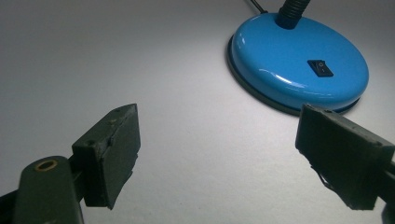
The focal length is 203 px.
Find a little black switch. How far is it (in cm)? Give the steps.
Pixel: (320, 67)
Edge pixels: (315, 60), (327, 77)
Size in the image = sqrt((327 - 315)^2 + (77 - 60)^2) = 21 px
Real size ≈ 2.0 cm
Depth = focal length * real size / size in the image = 203 * 2.0 / 21 = 19.3 cm
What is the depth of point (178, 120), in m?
0.162
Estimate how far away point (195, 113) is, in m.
0.169
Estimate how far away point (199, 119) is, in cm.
16.6
